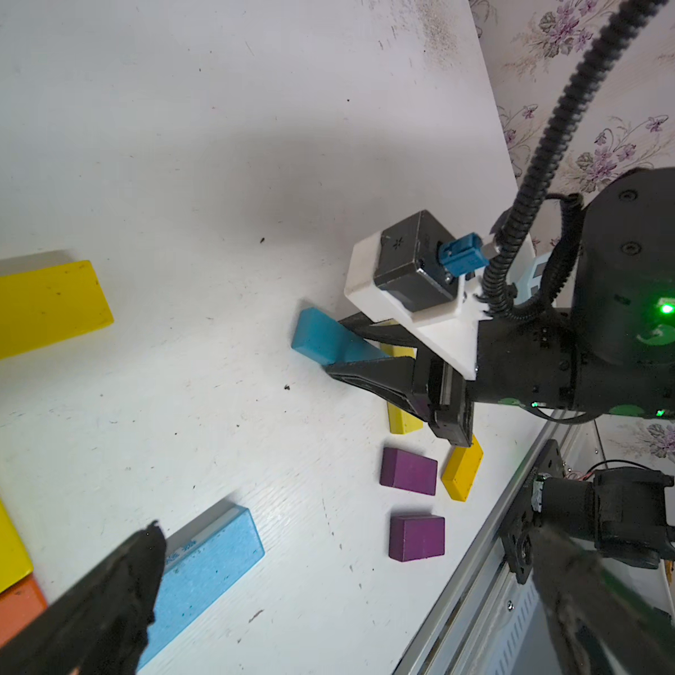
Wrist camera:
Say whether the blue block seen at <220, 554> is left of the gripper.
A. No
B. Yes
B

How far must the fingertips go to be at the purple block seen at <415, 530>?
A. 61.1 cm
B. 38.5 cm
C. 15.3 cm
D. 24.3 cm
D

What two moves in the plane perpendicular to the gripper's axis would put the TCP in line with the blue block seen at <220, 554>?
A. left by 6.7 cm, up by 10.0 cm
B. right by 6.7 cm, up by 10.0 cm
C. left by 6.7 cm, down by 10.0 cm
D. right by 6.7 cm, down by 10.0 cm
C

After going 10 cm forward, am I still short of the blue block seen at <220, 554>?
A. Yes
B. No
B

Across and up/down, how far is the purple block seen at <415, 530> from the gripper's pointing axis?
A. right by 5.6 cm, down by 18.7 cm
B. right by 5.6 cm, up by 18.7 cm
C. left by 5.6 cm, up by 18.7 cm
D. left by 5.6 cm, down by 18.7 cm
A

